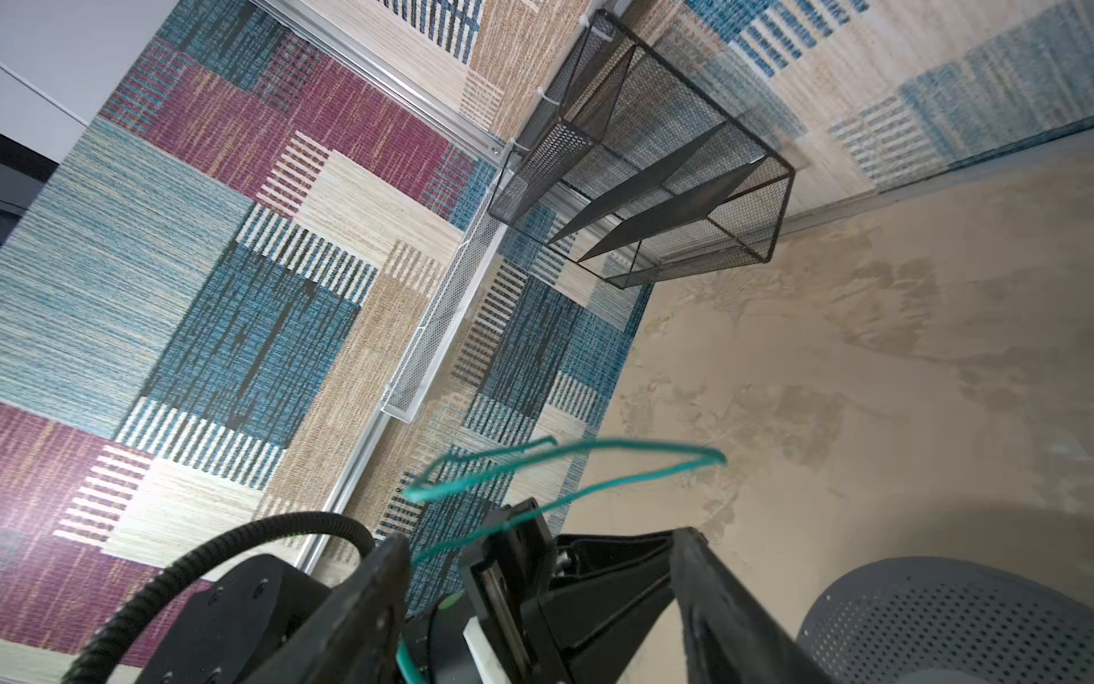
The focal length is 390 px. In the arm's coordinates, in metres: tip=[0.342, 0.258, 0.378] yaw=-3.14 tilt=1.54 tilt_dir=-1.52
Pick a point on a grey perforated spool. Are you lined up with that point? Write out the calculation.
Grey perforated spool: at (913, 618)
Going straight down, the gripper lands: below the image
Offset right in the image ≈ -0.014 m
Offset up in the image ≈ 0.066 m
Image right, in the arm's axes = (cos(yaw), sin(yaw)) = (cos(-3.14), sin(-3.14)) = (-1.000, -0.002)
Image up, in the arm's axes = (-sin(yaw), cos(yaw)) = (0.002, -1.000)
Move = offset right * image right + offset up * image up = -0.014 * (-1.000, -0.002) + 0.066 * (0.002, -1.000) = (0.014, -0.066) m
Target = tip + move = (0.342, 0.258) + (0.014, -0.066) = (0.356, 0.192) m
Length of the move = sqrt(0.014^2 + (-0.066)^2) = 0.067 m
Lined up (within 0.02 m)? 0.067 >= 0.02, so no
